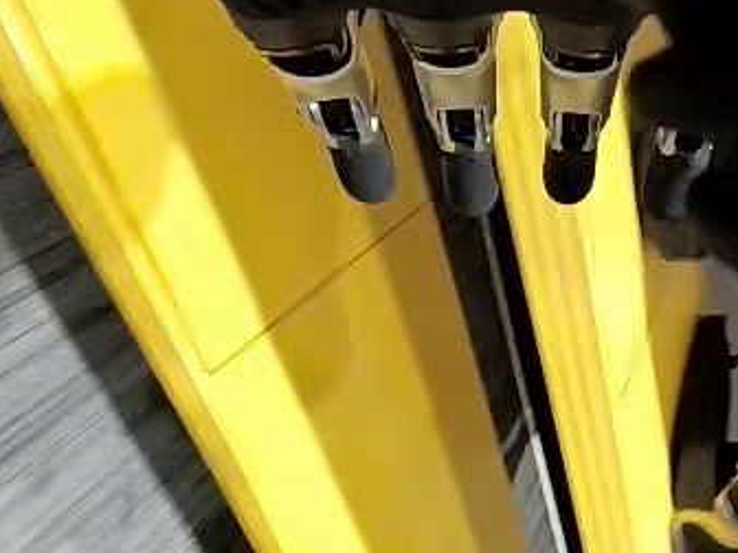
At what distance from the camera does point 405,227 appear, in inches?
32.7 in
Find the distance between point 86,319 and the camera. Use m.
0.713 m
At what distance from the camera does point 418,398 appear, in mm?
829 mm
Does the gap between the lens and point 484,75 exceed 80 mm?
Yep
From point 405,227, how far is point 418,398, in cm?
20.6 cm
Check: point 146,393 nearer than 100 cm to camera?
Yep
